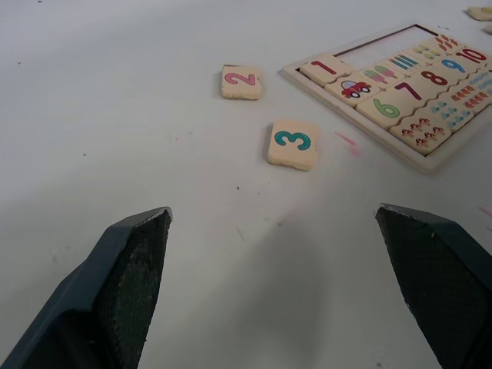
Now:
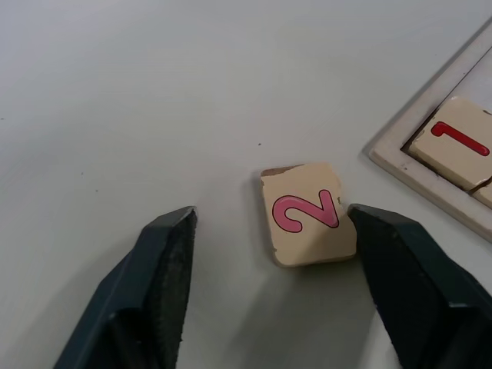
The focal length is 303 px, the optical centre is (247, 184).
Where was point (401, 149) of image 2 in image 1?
[296, 69]
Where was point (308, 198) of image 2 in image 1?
[243, 75]
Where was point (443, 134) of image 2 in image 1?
[316, 65]
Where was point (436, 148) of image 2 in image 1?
[311, 69]
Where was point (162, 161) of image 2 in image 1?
[177, 57]
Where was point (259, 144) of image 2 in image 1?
[226, 58]
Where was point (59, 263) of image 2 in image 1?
[122, 80]
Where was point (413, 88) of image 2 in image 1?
[312, 52]
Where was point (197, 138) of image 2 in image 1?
[195, 52]
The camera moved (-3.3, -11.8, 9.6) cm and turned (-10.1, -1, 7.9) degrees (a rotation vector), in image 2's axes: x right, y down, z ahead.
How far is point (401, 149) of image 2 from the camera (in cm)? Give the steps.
In image 1: (296, 69)
Lens distortion: small
Corrected for the turn = (296, 69) rotated by (10.1, 1, -7.9) degrees = (284, -4)
Shift in y = -4 − 149 = -153 px
Pixels from centre = -4 − 184 = -188 px
Depth = (focal length × move down − pixels from centre × move ahead) ÷ shift = (303 × (-11.8) − (-188) × 9.6) ÷ (-153) = (-3575.4 − (-1804.8)) ÷ (-153) = -1770.6 ÷ (-153) = 11.6 cm
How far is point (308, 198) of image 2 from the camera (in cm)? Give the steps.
In image 1: (243, 75)
Lens distortion: small
Corrected for the turn = (243, 75) rotated by (10.1, 1, -7.9) degrees = (228, 12)
Shift in y = 12 − 198 = -186 px
Pixels from centre = 12 − 184 = -172 px
Depth = (focal length × move down − pixels from centre × move ahead) ÷ shift = (303 × (-11.8) − (-172) × 9.6) ÷ (-186) = (-3575.4 − (-1651.2)) ÷ (-186) = -1924.2 ÷ (-186) = 10.3 cm
